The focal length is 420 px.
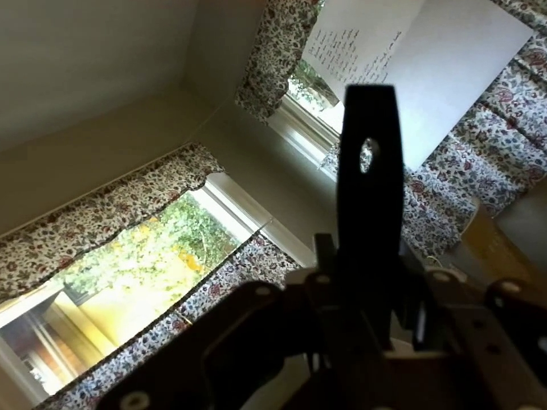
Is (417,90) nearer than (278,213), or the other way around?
(417,90)

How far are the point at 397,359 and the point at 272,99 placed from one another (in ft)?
7.330

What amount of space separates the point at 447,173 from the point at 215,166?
1199 millimetres

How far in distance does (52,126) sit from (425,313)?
2320 millimetres

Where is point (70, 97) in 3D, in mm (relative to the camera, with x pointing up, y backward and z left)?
(518, -2040, 969)

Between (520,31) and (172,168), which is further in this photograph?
(172,168)

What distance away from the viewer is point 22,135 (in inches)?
78.84

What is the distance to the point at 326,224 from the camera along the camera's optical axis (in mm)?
2263

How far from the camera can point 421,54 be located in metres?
1.679

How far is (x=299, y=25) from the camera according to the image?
194.9 centimetres

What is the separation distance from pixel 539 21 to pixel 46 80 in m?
1.942

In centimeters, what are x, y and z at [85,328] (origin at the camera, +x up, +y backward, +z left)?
(-52.6, -179.5, 79.5)

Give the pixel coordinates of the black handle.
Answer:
(371, 170)

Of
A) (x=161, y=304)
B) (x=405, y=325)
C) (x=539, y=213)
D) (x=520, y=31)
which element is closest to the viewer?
(x=405, y=325)

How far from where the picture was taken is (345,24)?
1.830 m

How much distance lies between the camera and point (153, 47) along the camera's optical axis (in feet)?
7.202

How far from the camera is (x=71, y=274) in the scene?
6.186 feet

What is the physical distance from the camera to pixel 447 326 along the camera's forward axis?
0.097 metres
